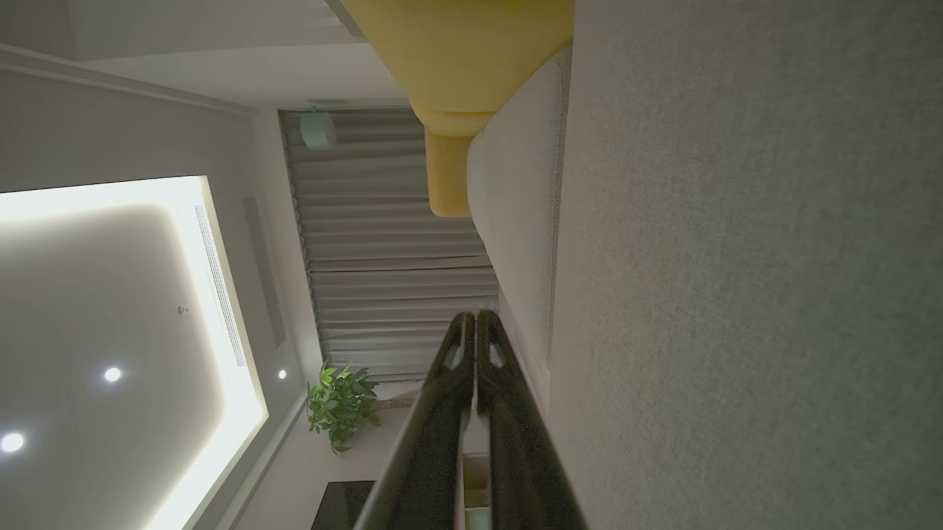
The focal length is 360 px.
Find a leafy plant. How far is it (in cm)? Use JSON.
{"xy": [342, 396], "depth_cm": 348.4}
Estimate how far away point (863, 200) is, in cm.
9.9
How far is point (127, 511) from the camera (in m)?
2.073
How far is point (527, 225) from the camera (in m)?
0.652
